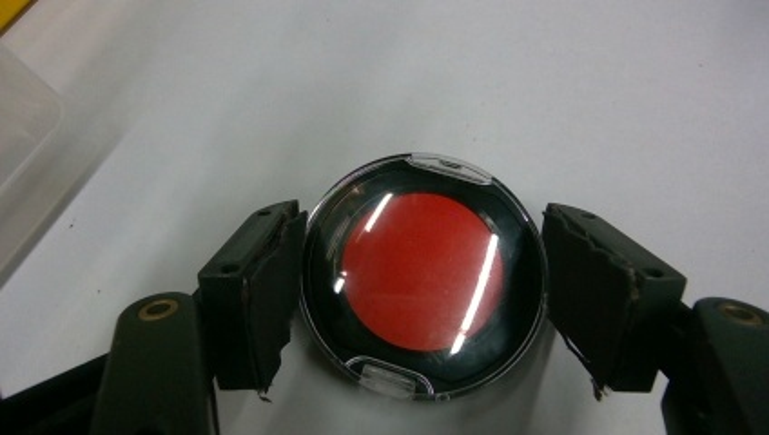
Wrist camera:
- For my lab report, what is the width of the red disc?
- It's about 3.6 centimetres across.
